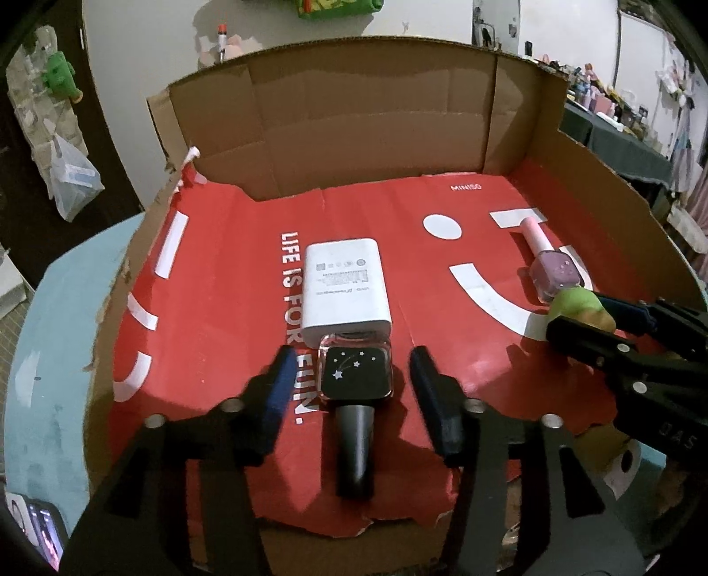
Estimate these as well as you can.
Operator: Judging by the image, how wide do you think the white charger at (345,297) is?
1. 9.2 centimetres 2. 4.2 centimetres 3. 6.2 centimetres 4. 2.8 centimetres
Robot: 2
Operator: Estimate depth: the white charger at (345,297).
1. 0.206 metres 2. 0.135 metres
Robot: 2
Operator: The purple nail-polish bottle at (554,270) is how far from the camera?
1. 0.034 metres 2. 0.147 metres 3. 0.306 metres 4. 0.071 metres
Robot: 2
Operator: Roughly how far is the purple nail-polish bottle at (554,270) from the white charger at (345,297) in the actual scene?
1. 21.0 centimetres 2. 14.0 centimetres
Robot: 2
